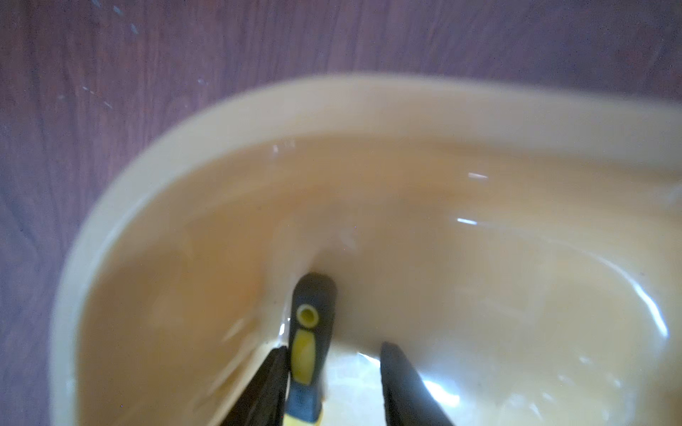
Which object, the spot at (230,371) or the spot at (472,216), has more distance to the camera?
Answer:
the spot at (230,371)
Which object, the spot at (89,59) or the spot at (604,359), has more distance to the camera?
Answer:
the spot at (89,59)
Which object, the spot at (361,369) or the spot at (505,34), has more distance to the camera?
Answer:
the spot at (361,369)
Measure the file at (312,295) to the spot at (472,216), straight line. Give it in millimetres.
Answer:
65 millimetres
